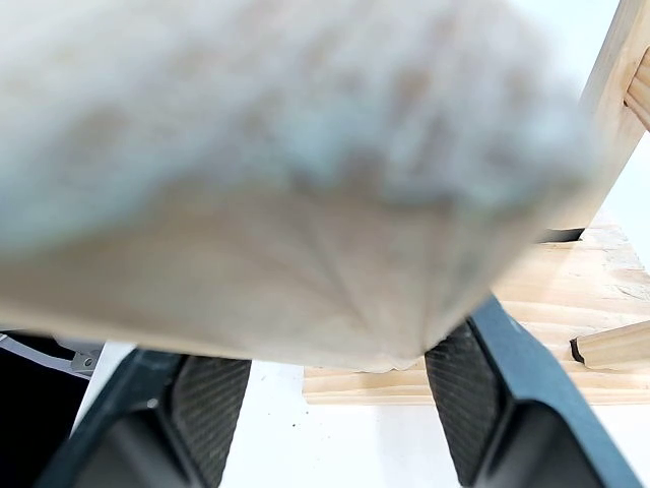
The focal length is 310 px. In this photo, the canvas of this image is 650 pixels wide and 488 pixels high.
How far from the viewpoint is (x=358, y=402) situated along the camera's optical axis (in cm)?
20.4

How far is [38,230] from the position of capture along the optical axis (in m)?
0.062

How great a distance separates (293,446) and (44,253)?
0.613 feet

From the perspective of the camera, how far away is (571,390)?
5.7 centimetres

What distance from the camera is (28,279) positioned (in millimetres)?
61

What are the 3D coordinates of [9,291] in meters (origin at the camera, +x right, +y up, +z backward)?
(-0.064, -0.008, -0.060)

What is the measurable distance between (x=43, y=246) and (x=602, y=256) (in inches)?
11.79

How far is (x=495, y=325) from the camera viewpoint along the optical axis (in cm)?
6.4

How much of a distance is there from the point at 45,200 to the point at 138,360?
0.040 m

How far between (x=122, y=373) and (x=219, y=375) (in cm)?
1.9

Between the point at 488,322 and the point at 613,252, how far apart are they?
23.6 cm

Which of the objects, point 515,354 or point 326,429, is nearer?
point 515,354

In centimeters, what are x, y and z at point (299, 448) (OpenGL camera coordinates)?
(-2.2, -12.4, -19.6)

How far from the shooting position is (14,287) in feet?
0.198

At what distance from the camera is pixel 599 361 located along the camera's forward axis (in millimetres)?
178

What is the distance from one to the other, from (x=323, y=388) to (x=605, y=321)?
0.190 metres

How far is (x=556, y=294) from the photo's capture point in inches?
8.37

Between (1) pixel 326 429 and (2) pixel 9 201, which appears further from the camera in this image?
(1) pixel 326 429

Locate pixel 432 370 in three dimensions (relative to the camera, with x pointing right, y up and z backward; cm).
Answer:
(2.5, -3.0, -7.8)

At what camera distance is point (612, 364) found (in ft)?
0.566
